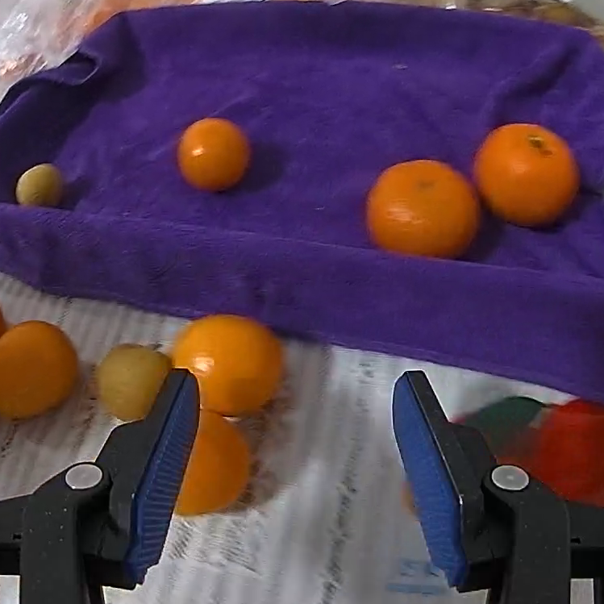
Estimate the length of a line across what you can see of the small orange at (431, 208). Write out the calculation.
Actual span ~ 4.1 cm
Opposite edges: (367, 202), (480, 213)
Apparent span = sqrt((480 - 367)**2 + (213 - 202)**2) = 114 px
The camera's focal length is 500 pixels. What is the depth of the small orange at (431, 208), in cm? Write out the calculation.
Distance from the camera = focal length * actual span / apparent span = 500 * 4.1 / 114 = 18.0 cm
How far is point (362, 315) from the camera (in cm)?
15.8
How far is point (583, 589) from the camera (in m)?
0.10
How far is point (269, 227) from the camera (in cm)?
20.6
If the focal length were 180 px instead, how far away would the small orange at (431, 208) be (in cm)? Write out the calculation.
Distance from the camera = focal length * actual span / apparent span = 180 * 4.1 / 114 = 6.5 cm
